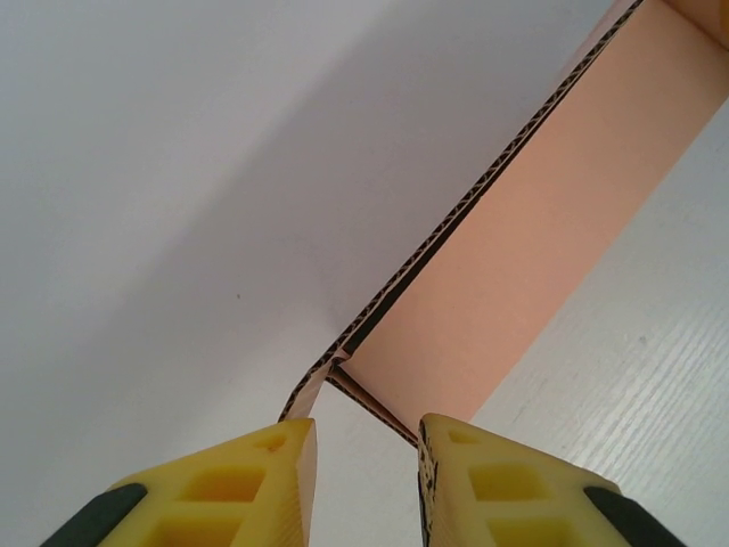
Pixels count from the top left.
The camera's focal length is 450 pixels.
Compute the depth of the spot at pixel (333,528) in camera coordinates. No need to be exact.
22 cm

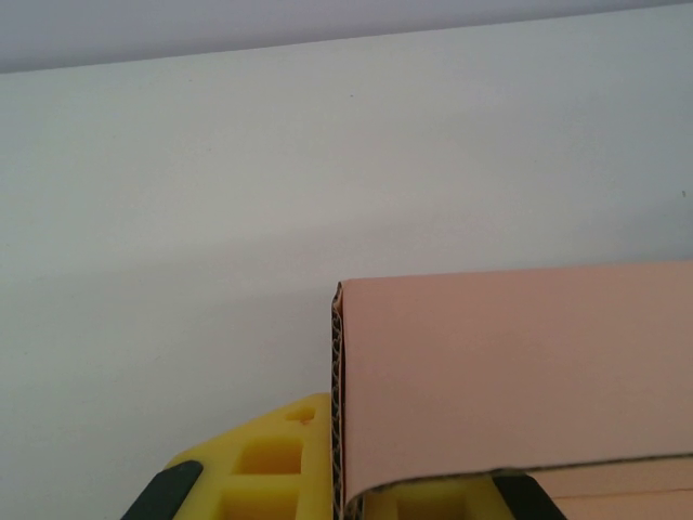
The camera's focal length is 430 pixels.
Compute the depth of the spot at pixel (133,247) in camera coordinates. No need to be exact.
22 cm

